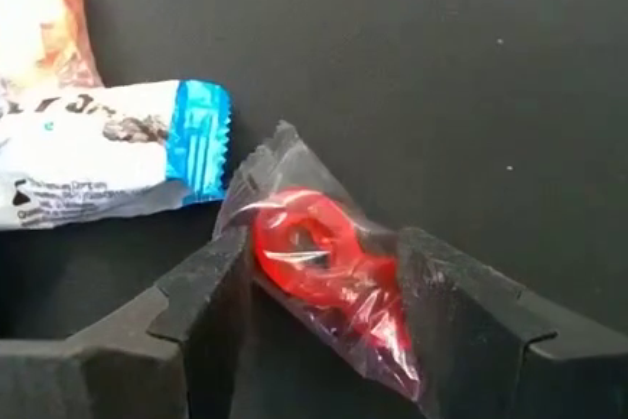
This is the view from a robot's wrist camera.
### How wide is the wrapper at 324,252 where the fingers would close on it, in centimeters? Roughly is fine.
3

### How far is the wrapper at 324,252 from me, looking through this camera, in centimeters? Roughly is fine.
10

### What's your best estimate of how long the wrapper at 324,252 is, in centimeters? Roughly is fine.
5

